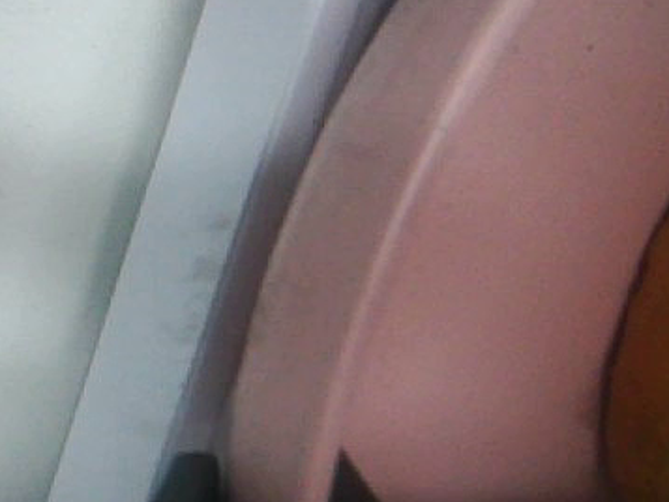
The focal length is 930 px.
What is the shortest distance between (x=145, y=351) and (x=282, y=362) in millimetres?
49

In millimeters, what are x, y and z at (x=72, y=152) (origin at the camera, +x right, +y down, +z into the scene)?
(-46, -17, 161)

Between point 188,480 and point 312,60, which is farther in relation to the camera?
point 312,60

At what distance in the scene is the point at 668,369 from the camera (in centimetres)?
15.4

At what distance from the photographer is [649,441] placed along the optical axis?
6.16 inches

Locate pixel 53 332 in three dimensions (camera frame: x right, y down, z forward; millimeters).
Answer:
(-52, 15, 170)

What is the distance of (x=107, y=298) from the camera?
6.86 inches

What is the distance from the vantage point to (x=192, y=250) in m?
0.139

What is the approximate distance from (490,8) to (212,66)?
0.064 meters

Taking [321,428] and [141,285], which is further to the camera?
[141,285]

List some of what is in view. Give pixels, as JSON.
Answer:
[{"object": "pink plate", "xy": [465, 289]}]

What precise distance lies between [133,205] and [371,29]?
0.062 m

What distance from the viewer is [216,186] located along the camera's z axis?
0.136 meters

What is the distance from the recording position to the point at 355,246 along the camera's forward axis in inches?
3.66

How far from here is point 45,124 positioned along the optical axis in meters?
0.157

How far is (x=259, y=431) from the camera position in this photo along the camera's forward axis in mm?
102

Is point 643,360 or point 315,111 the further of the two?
point 643,360
